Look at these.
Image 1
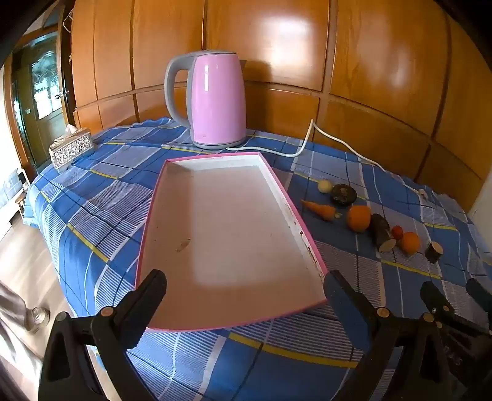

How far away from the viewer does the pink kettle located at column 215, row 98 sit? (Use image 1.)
Looks like 13.8 in.

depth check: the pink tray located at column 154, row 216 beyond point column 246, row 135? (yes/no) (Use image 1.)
no

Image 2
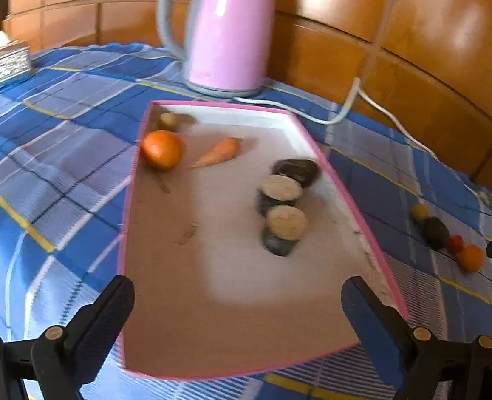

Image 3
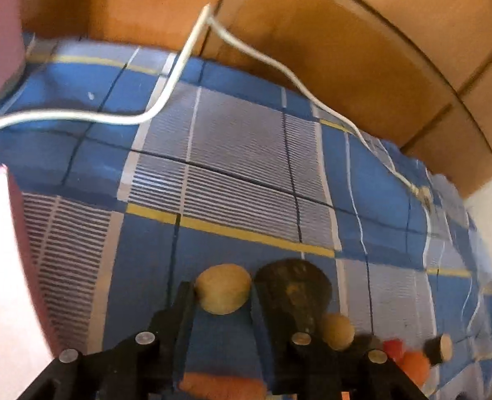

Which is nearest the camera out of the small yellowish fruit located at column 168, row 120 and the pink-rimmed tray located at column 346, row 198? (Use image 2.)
The pink-rimmed tray is closest.

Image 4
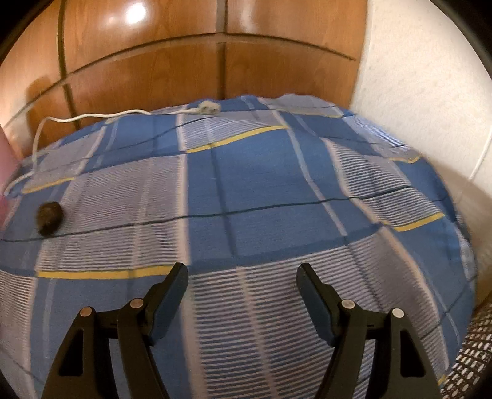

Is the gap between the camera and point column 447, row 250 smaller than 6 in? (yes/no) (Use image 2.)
no

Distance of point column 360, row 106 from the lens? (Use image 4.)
15.9 in or so.

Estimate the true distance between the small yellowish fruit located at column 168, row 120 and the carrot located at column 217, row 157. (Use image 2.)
Estimated: 3.1 in.

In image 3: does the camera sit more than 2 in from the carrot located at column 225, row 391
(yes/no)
yes

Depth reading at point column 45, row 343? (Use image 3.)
About 2.5 in from the camera.

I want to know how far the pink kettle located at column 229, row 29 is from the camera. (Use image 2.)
Around 13.0 in.

